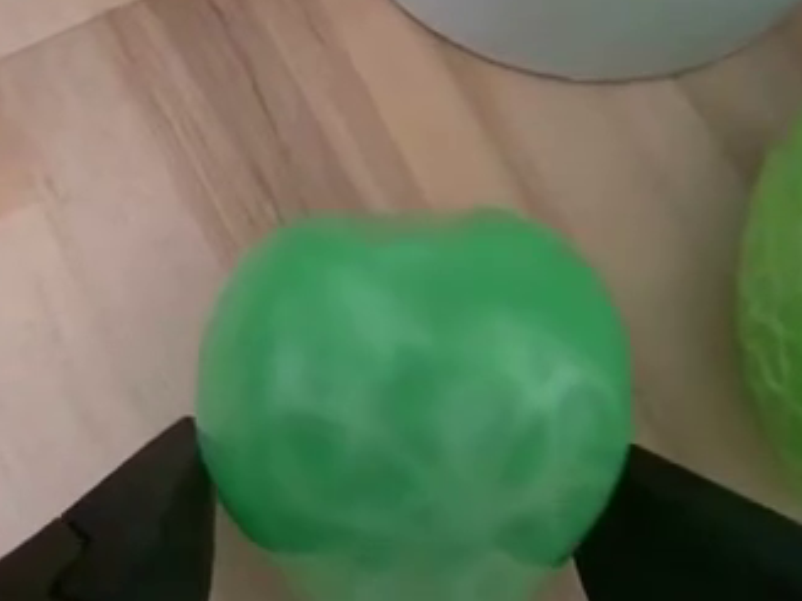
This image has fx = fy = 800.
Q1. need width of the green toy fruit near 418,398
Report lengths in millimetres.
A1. 46 mm, roughly.

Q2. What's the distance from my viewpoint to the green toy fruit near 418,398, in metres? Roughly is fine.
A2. Roughly 0.08 m.

